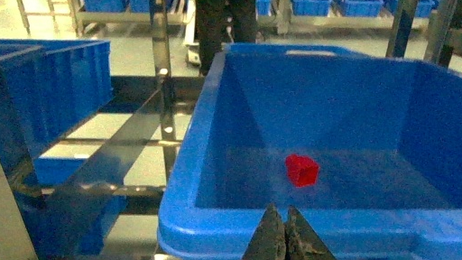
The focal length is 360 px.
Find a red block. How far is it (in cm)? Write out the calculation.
Location: (301, 169)
Edge pixels: (286, 170), (318, 170)
Span in the image = 318 − 286 = 32 px
True span ≈ 5.0 cm
Distance from the camera = focal length × true span / span in the image = 360 × 5.0 / 32 = 56.2 cm
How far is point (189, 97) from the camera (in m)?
1.048
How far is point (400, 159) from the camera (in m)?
0.622
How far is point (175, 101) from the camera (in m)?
1.035
